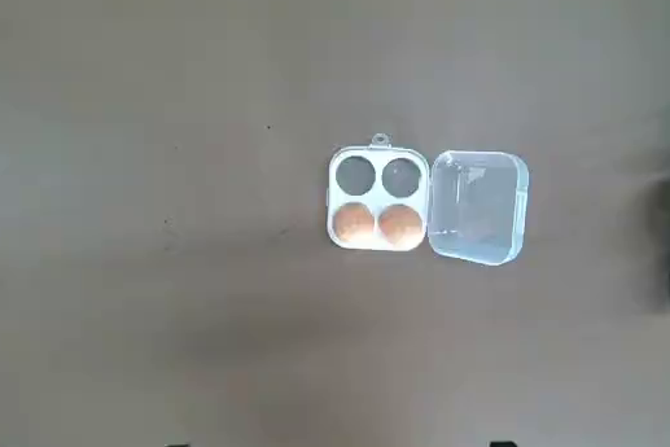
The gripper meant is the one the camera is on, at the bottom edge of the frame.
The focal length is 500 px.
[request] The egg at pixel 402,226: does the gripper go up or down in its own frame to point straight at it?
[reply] Up
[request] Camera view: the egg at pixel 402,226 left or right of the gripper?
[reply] Right
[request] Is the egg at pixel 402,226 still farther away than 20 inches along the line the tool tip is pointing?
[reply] No
